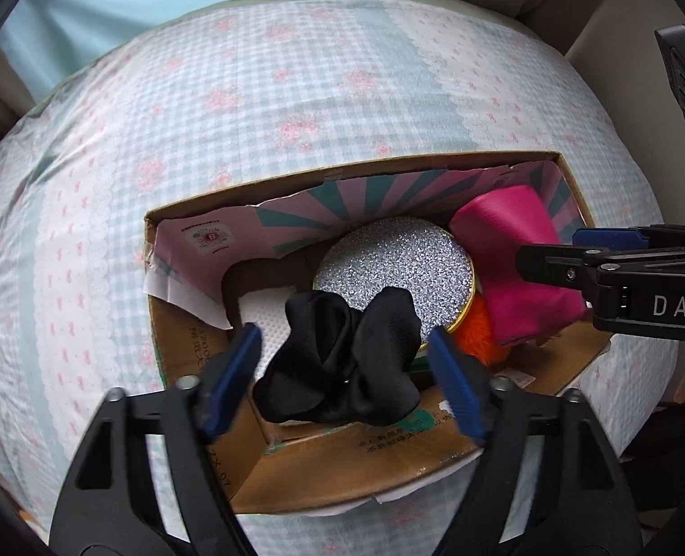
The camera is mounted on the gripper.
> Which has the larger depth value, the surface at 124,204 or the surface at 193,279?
The surface at 124,204.
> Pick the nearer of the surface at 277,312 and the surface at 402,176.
The surface at 402,176.
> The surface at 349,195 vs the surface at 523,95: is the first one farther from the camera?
No.
